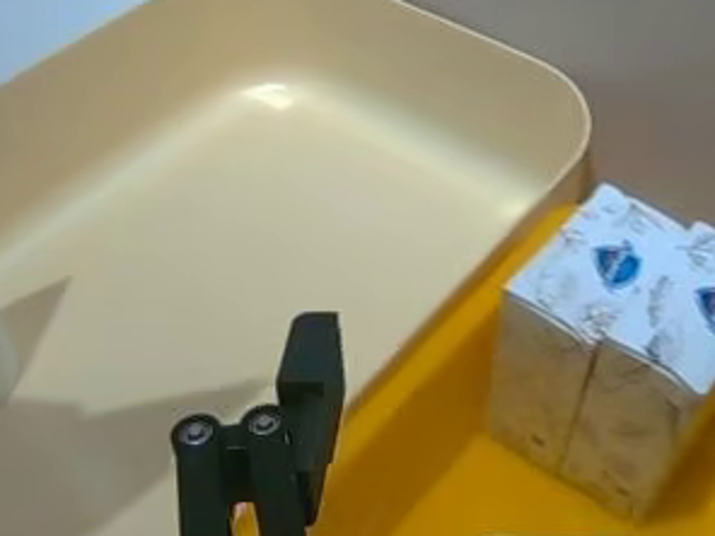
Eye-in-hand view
Let me know whether point (414, 1) is farther from the camera than 730 mm. (yes/no)
No
Range to point (617, 341)? Reply in plain English.
From where the picture was taken, point (617, 341) is about 285 mm away.
Can you tell how much farther the camera is from point (392, 131) than from point (196, 435)? Reply in plain English.
Behind point (196, 435), at a greater camera distance, sits point (392, 131), by 354 mm.
What's the camera depth reading for point (281, 216)? Reply in plain English.
The camera sees point (281, 216) at a depth of 488 mm.
Estimate the true distance between point (617, 341) and point (636, 363). Reply in plain English.
The distance separating point (617, 341) and point (636, 363) is roughly 9 mm.
distance camera point (544, 303)
Reply in plain English.
The range from the camera to point (544, 303) is 300 mm.
Tell me how far into the scene point (636, 363) sits, measured from the camera. Reply in plain English.
Point (636, 363) has a depth from the camera of 285 mm.
